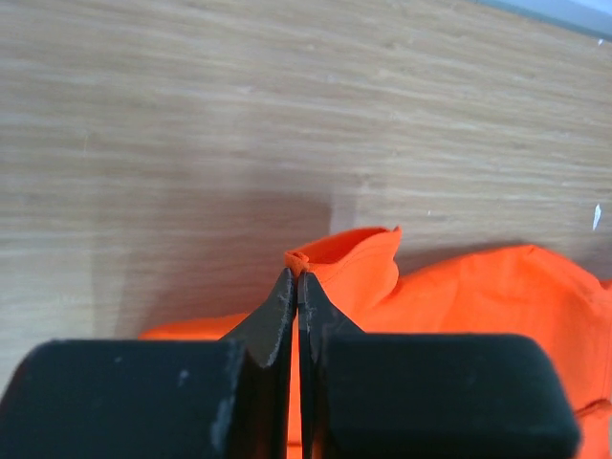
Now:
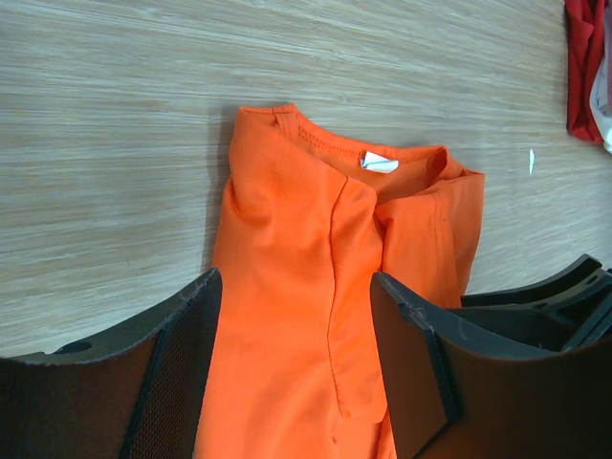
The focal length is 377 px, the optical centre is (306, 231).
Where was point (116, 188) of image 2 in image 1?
[207, 210]
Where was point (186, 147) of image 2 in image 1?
[260, 184]
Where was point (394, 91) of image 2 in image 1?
[443, 146]
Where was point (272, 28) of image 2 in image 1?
[337, 97]
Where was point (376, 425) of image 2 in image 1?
hidden
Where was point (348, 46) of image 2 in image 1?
[403, 109]
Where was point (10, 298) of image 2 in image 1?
[134, 274]
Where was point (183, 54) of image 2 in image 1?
[266, 118]
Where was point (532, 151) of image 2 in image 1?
[598, 207]
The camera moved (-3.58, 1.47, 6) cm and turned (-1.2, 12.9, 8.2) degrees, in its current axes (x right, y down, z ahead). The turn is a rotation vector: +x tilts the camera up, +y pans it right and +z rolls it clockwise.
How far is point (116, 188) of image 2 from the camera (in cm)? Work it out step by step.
Match in image 1: (207, 210)
Lens distortion: small
With the camera's turn undone = (207, 210) rotated by (1.2, -12.9, -8.2) degrees = (106, 222)
Shift in y = 222 − 188 = 34 px
Pixels from centre = 222 − 231 = -9 px
Depth = (focal length × move down − pixels from centre × move ahead) / shift = (377 × 1.47 − (-9) × 6) / 34 = (554.19 − (-54)) / 34 = 608.19 / 34 = 17.9 cm
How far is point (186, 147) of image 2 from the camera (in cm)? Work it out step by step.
Match in image 1: (260, 184)
Lens distortion: small
With the camera's turn undone = (260, 184) rotated by (1.2, -12.9, -8.2) degrees = (162, 187)
Shift in y = 187 − 147 = 40 px
Pixels from centre = 187 − 231 = -44 px
Depth = (focal length × move down − pixels from centre × move ahead) / shift = (377 × 1.47 − (-44) × 6) / 40 = (554.19 − (-264)) / 40 = 818.19 / 40 = 20.5 cm
